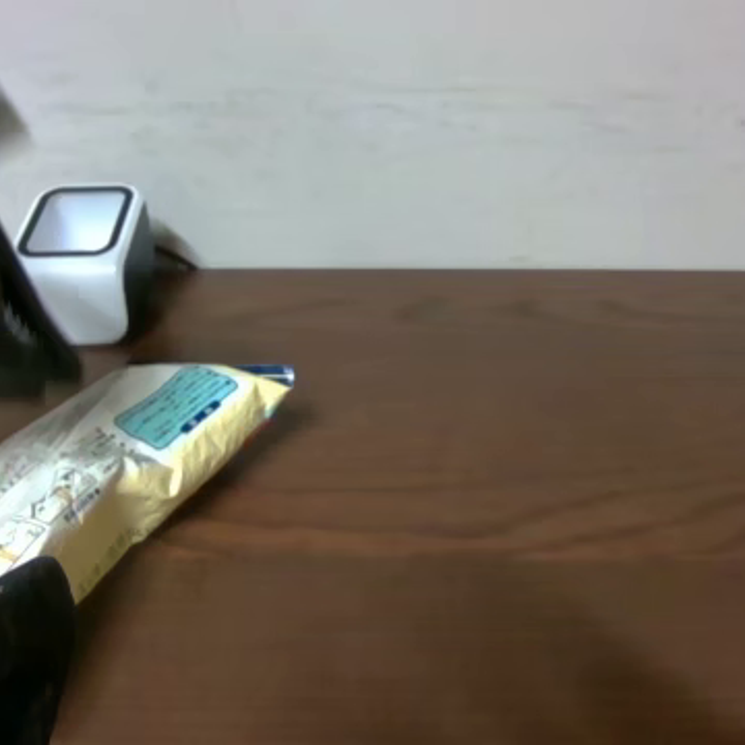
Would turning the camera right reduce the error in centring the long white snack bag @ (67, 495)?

no

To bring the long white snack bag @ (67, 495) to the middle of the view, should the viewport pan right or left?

left

